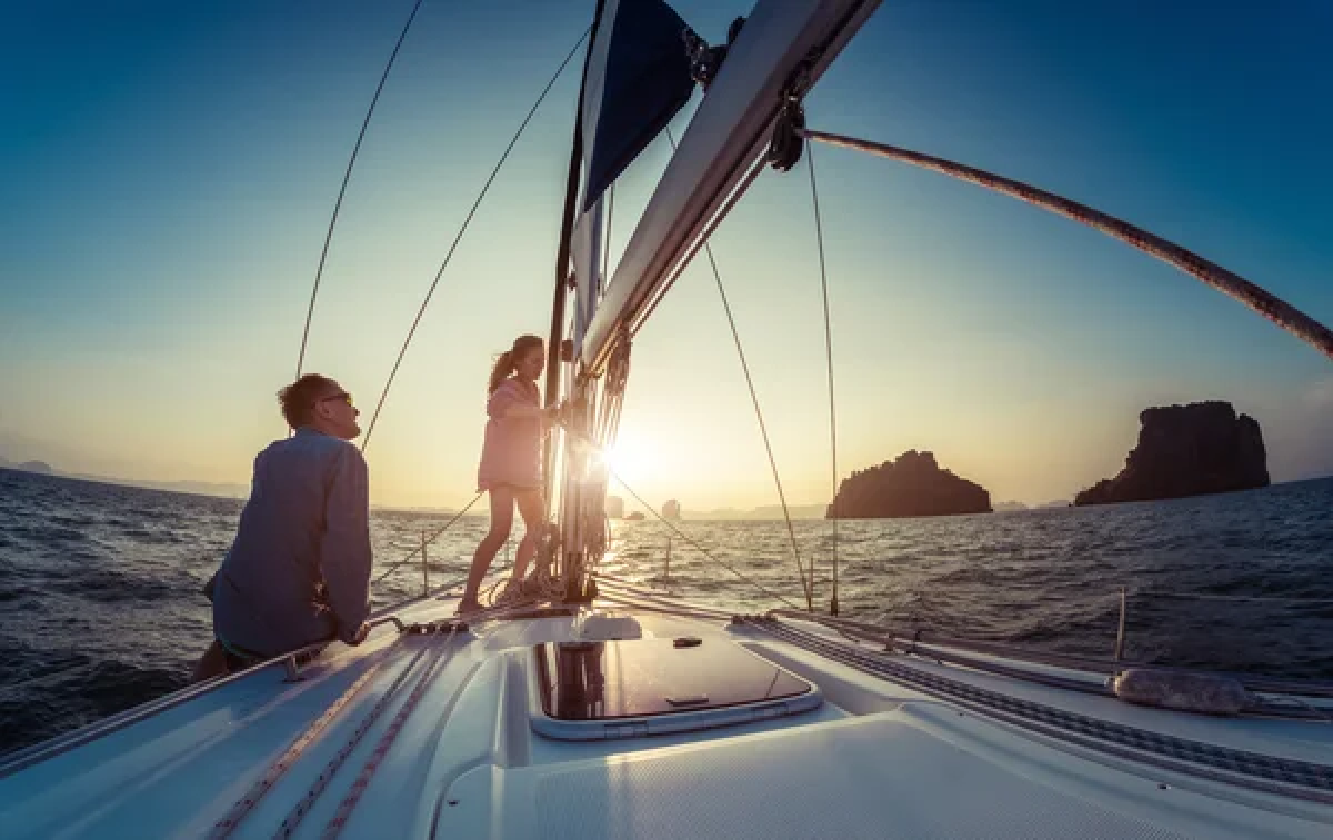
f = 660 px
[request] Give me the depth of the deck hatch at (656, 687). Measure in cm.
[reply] 154.5 cm.
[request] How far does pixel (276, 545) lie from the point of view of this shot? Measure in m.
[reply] 1.931 m.
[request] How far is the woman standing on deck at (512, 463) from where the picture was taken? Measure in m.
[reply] 3.217 m.
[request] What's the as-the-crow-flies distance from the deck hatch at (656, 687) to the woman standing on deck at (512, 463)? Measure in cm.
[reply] 187.3 cm.
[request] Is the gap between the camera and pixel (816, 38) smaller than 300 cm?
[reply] Yes.
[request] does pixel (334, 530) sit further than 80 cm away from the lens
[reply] Yes.
